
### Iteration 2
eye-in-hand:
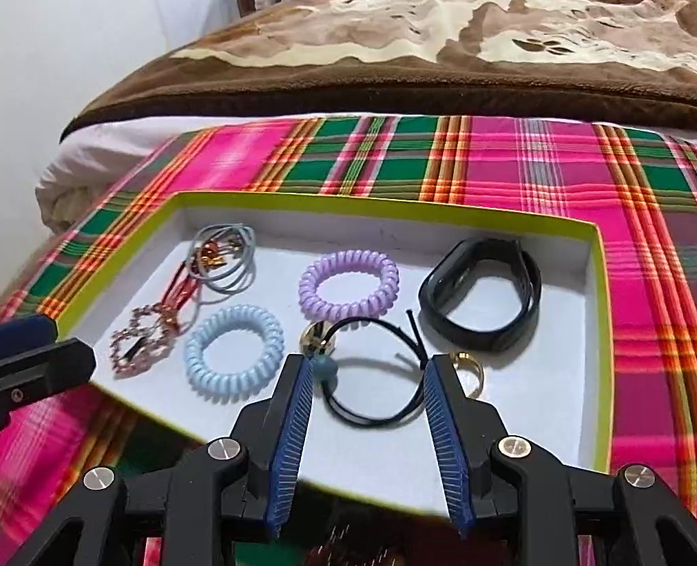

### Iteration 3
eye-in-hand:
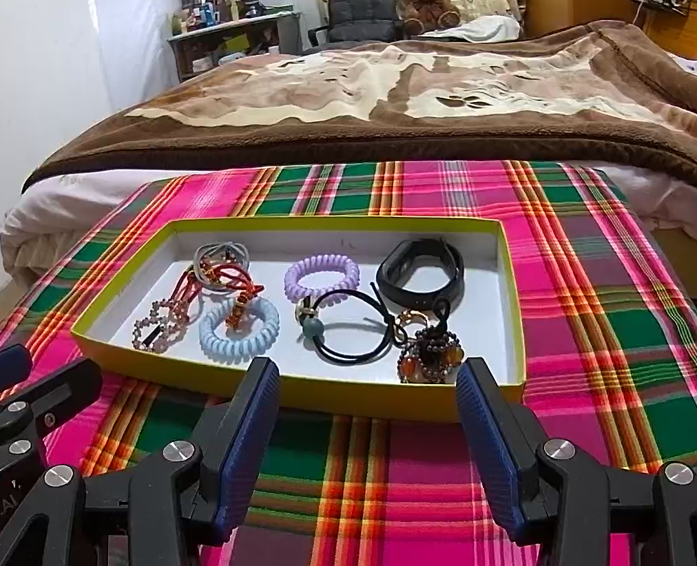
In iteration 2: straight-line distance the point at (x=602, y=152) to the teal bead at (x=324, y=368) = 273 mm
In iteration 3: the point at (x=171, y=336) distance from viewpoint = 279 mm
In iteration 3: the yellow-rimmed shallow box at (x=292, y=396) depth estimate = 213 mm
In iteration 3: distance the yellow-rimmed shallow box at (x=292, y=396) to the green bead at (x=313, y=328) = 56 mm
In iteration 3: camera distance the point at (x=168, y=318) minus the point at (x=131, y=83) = -1581 mm
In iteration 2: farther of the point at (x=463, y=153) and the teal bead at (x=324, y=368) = the point at (x=463, y=153)
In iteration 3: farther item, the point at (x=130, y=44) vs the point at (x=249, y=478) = the point at (x=130, y=44)
